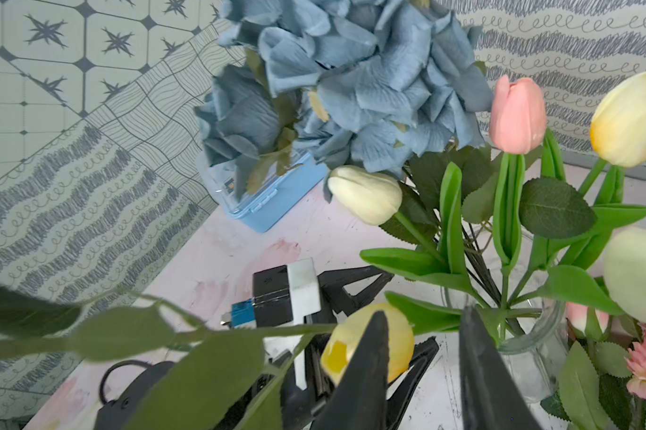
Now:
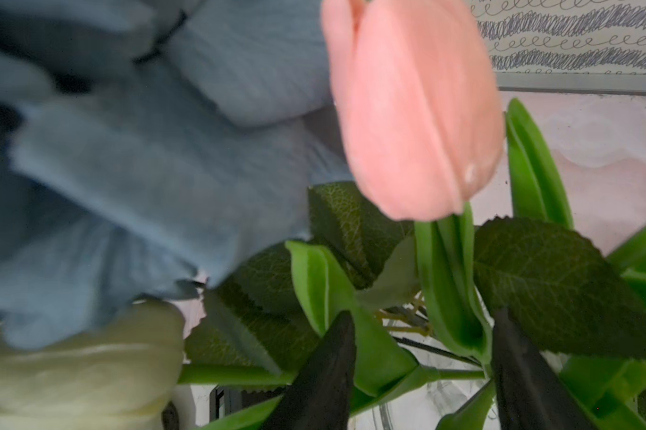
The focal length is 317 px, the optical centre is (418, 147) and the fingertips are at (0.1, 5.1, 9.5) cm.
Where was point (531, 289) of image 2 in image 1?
[541, 212]
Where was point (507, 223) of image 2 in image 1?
[537, 181]
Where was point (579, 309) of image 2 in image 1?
[564, 217]
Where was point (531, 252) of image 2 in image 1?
[546, 193]
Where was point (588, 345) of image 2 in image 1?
[565, 233]
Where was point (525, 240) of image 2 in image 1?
[544, 188]
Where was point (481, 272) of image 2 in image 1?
[521, 205]
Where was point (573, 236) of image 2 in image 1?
[565, 185]
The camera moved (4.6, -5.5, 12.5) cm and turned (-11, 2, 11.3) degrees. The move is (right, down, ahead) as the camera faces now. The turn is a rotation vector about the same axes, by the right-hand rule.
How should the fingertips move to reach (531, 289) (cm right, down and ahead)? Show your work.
Match in image 1: (541, 212)
Lens distortion: small
Corrected for the turn = (541, 212) rotated by (11, -2, -11.3) degrees = (531, 127)
Disparity in y = 127 - 289 = -162 px
Pixels from centre = 127 - 147 = -20 px
Depth = (focal length * move down - pixels from centre * move ahead) / disparity = (317 * (-5.5) - (-20) * 12.5) / (-162) = (-1743.5 - (-250)) / (-162) = -1493.5 / (-162) = 9.2 cm
Right of the camera ≈ 3.3 cm
Down from the camera ≈ 3.9 cm
Offset = (right, down, depth) - fingertips = (3.3, 3.9, 9.2) - (0.1, 5.1, 9.5) = (3.2, -1.2, -0.3) cm
Is that point where the fingertips would close? maybe
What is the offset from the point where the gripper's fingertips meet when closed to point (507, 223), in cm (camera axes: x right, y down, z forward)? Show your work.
Match in image 1: (537, 181)
Lens distortion: small
Corrected for the turn = (537, 181) rotated by (11, -2, -11.3) degrees = (523, 98)
Disparity in y = 98 - 223 = -125 px
Pixels from centre = 98 - 147 = -49 px
Depth = (focal length * move down - pixels from centre * move ahead) / disparity = (317 * (-5.5) - (-49) * 12.5) / (-125) = (-1743.5 - (-612.5)) / (-125) = -1131 / (-125) = 9.0 cm
Right of the camera ≈ 2.5 cm
Down from the camera ≈ 2.0 cm
Offset = (right, down, depth) - fingertips = (2.5, 2.0, 9.0) - (0.1, 5.1, 9.5) = (2.4, -3.1, -0.5) cm
Is that point where the fingertips would close? no
